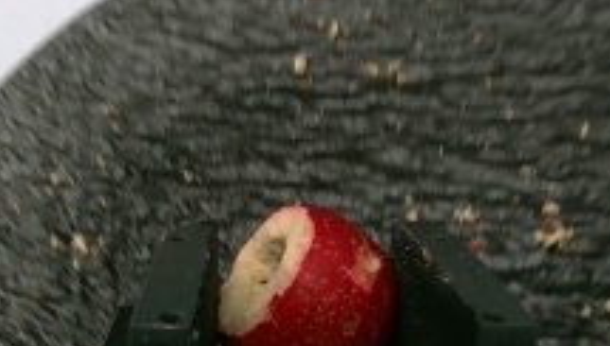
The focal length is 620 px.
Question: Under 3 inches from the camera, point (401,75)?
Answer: no

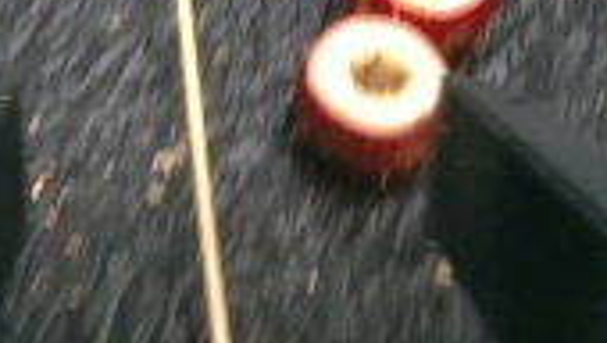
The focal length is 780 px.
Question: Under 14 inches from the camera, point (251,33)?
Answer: yes

